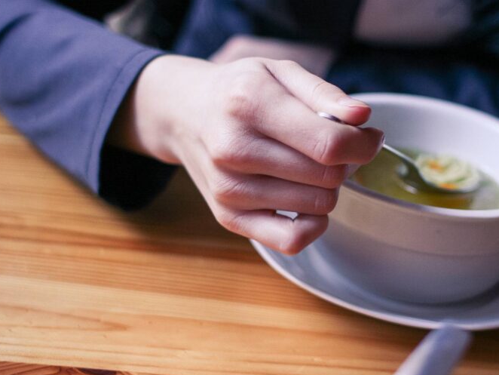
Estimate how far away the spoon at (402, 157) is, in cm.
51.5
